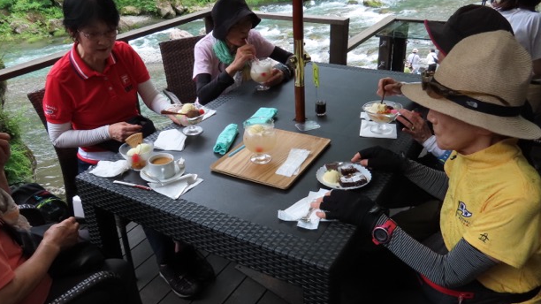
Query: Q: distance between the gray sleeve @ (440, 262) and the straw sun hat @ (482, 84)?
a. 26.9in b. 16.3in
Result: b
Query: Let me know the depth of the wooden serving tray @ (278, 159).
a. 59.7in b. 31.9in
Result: a
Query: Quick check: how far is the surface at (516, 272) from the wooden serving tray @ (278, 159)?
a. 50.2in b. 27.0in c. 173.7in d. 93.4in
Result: b
